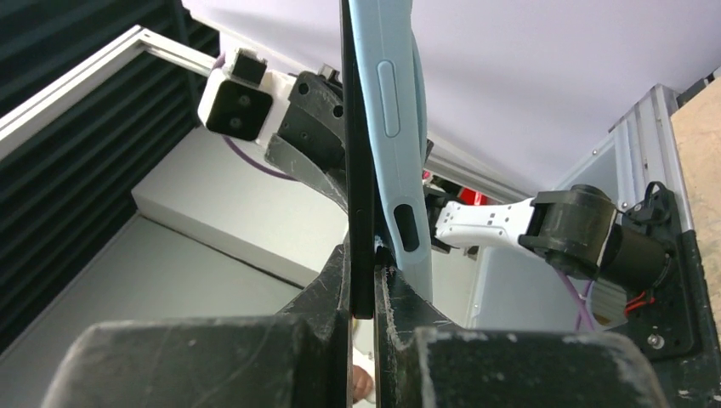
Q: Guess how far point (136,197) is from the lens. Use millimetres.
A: About 2798mm
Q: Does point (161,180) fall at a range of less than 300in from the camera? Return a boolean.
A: True
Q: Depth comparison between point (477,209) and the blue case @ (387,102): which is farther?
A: Point (477,209)
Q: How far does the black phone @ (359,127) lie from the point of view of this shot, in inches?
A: About 3.9in
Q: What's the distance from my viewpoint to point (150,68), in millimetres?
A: About 2503mm
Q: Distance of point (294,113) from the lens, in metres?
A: About 0.259m
